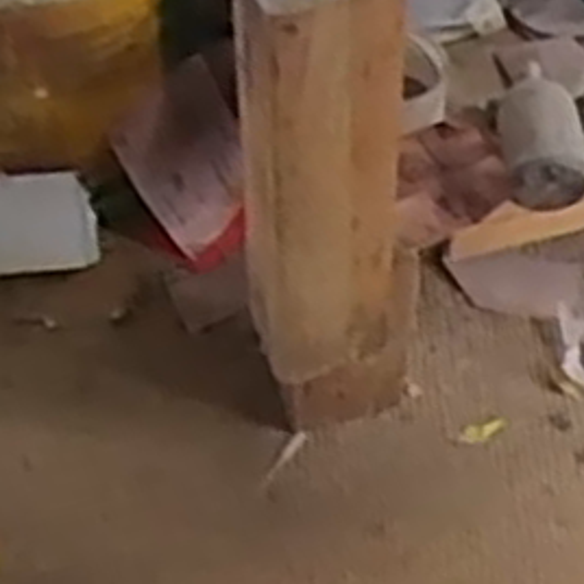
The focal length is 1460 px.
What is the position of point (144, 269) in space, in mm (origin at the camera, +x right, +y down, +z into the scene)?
(-122, -19, 1227)

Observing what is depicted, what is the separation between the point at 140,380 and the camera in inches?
46.84

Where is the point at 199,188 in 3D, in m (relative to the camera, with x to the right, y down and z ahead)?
(-0.080, -0.090, 1.269)

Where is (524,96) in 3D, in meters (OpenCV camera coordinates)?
(0.156, -0.132, 0.975)

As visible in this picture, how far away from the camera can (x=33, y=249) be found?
122.0cm

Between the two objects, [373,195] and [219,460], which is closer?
[373,195]

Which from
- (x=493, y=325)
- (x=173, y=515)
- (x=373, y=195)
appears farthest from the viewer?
(x=493, y=325)

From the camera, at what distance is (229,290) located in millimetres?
1218

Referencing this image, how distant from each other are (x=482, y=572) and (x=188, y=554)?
0.216m

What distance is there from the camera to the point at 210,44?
1.409 metres

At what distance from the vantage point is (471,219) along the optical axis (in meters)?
1.006

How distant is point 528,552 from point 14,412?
16.13 inches

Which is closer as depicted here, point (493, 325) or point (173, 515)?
point (173, 515)

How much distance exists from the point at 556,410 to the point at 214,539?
28.9cm

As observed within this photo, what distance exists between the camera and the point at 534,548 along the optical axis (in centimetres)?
109.1

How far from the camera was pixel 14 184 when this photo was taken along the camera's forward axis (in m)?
1.206

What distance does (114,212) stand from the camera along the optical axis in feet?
4.113

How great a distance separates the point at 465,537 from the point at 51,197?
434 millimetres

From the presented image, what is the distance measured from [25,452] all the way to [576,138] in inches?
19.10

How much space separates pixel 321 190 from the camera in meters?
0.905

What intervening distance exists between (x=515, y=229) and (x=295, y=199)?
20.3 centimetres

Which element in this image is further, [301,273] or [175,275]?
[175,275]

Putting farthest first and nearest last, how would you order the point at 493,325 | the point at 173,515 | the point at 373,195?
1. the point at 493,325
2. the point at 173,515
3. the point at 373,195
